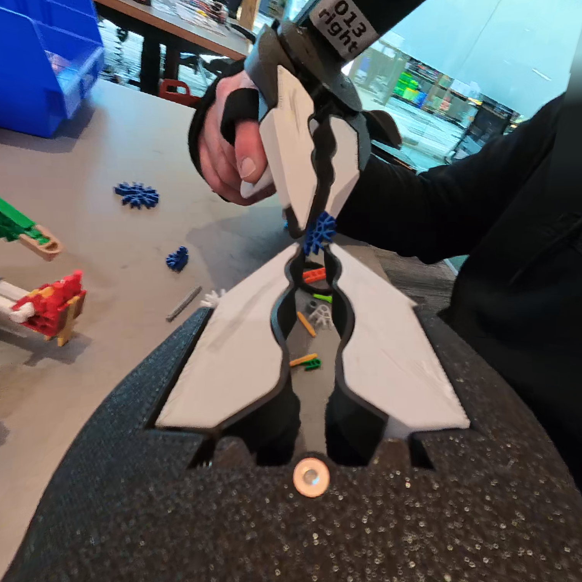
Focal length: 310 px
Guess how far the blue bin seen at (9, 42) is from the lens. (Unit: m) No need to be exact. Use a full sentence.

In camera coordinates, the blue bin seen at (9, 42) has a depth of 0.26 metres.

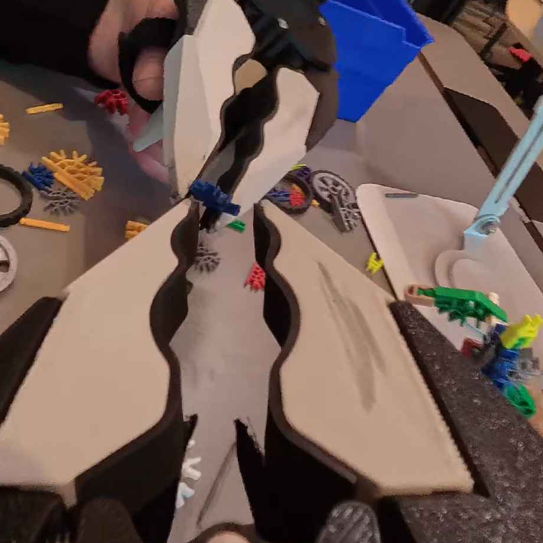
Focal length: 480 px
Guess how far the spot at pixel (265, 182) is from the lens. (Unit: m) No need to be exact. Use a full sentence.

In camera coordinates, the spot at pixel (265, 182) has a depth of 0.18 metres.

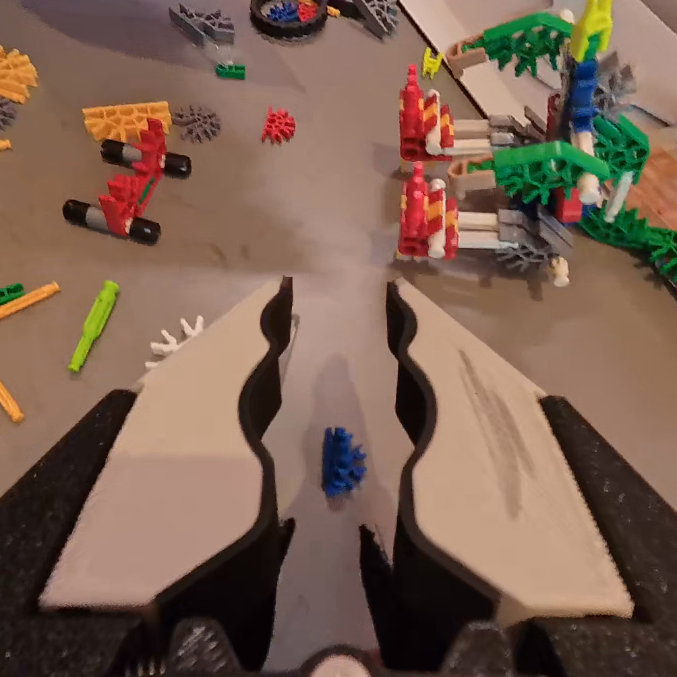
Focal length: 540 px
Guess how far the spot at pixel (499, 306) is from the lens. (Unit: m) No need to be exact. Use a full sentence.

In camera coordinates, the spot at pixel (499, 306) has a depth of 0.23 metres.

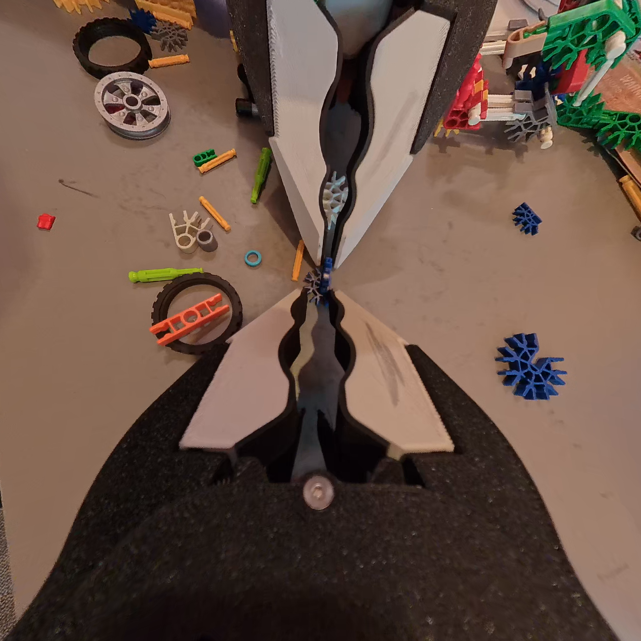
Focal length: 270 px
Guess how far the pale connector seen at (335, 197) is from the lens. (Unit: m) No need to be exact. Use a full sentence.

In camera coordinates, the pale connector seen at (335, 197) has a depth of 0.17 metres.

